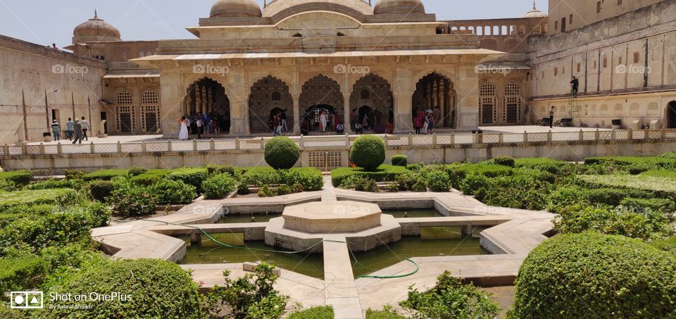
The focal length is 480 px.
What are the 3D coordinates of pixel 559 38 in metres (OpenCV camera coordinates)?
(13.94, -7.63, 30.33)

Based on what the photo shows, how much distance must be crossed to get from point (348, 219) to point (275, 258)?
1424 mm

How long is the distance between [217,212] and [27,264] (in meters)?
5.38

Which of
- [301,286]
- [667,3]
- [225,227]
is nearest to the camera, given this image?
[301,286]

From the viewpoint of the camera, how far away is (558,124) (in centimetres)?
2941

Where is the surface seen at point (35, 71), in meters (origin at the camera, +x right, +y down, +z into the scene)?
(-14.50, -4.22, 23.09)

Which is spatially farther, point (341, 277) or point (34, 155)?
point (34, 155)

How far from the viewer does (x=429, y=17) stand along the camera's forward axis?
90.1 feet

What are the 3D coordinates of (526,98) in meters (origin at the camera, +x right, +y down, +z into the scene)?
(12.86, -4.13, 32.88)

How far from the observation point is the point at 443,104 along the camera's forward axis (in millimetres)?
27438

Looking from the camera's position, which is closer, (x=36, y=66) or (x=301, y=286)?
(x=301, y=286)

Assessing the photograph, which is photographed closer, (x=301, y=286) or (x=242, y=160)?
(x=301, y=286)

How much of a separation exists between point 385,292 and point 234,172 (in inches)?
386

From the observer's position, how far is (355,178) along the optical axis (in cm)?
1356

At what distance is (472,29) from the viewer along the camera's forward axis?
1441 inches

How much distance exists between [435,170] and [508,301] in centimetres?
818

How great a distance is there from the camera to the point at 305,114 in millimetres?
27781

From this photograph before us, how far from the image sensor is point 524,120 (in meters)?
32.9

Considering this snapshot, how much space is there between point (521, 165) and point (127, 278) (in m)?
13.5

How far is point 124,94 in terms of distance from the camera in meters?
30.5

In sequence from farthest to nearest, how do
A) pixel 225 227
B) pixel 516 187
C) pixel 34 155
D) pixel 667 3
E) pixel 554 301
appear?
1. pixel 667 3
2. pixel 34 155
3. pixel 516 187
4. pixel 225 227
5. pixel 554 301

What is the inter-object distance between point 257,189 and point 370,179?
125 inches

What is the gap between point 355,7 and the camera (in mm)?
29438
